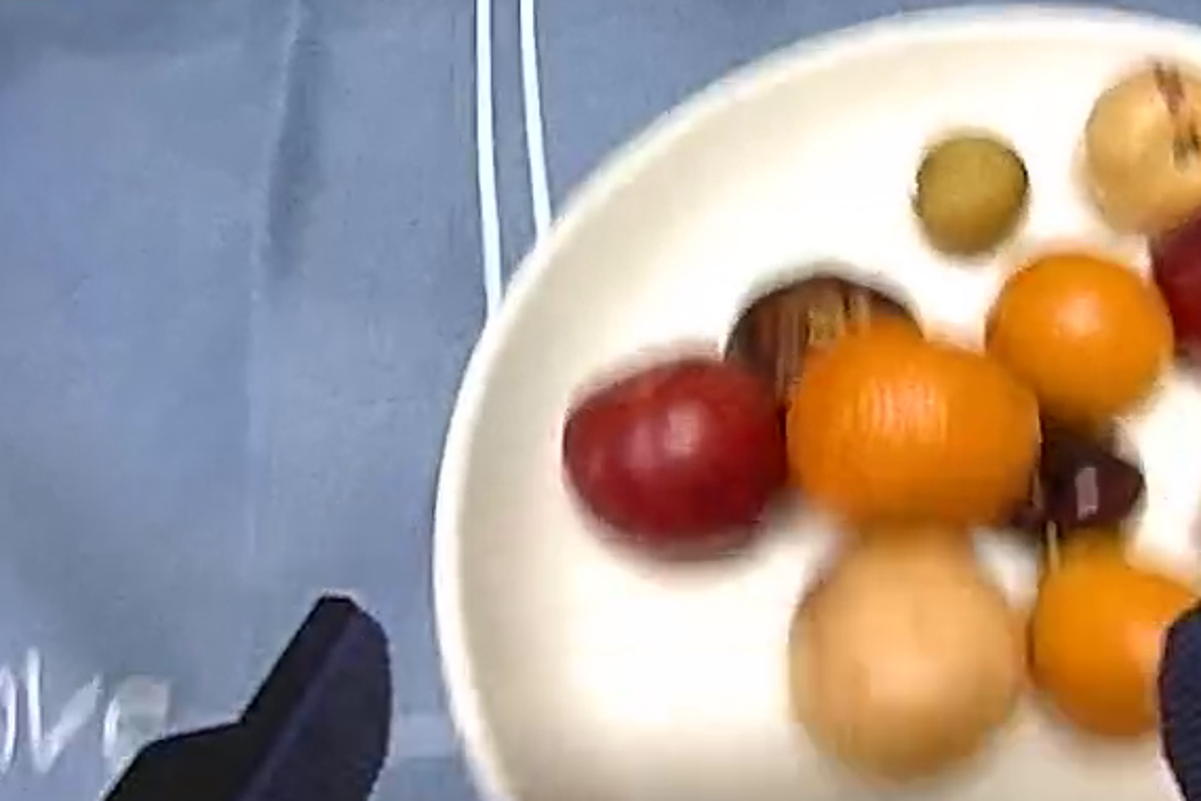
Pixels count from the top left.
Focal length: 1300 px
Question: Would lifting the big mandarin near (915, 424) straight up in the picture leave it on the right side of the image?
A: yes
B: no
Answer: A

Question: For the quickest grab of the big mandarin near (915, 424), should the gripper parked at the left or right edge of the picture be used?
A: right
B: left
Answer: A

